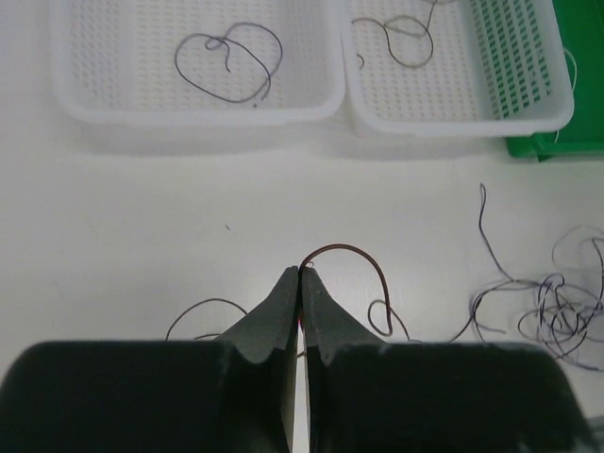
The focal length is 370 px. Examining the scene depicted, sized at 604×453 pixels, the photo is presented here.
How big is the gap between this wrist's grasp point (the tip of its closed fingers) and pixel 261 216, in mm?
290

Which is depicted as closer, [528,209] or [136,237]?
[136,237]

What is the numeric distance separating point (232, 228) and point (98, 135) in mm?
187

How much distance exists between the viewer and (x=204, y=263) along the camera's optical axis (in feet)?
1.364

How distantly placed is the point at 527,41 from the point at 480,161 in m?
0.154

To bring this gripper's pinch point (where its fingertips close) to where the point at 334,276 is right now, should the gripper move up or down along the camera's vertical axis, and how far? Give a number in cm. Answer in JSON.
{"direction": "down", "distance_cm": 2.9}

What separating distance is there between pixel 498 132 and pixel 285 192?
24.4cm

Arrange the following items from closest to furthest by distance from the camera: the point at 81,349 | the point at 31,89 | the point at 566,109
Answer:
the point at 81,349, the point at 566,109, the point at 31,89

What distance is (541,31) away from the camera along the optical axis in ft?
1.394

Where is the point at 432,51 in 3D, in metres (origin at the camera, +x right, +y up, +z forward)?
(0.200, 0.259, 0.502)

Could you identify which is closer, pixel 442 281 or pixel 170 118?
pixel 170 118

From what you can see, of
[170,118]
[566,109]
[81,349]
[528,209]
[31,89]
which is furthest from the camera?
[528,209]

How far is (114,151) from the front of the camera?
0.424m

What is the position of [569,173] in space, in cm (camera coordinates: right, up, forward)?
(40.0, 9.1, 50.7)

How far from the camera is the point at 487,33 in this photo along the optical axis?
19.25 inches

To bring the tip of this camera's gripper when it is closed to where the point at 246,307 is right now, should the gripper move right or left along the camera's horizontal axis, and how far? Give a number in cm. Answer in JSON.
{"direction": "left", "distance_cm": 4.8}

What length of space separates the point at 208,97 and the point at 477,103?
36.3cm

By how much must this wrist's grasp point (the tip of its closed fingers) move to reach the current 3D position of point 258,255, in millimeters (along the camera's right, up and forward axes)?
(-36, -4, 277)

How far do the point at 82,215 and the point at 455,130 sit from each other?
40.9 centimetres

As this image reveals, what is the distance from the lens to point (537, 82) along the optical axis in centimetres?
43.0

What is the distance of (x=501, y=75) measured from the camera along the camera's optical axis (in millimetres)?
473

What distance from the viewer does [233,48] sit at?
1.512 feet

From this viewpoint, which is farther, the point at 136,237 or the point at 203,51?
the point at 203,51

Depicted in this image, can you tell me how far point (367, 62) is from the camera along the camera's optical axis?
0.483 meters

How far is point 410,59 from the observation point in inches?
19.47

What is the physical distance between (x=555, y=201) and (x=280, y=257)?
39.3 centimetres

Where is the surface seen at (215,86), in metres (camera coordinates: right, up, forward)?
(-0.091, 0.184, 0.449)
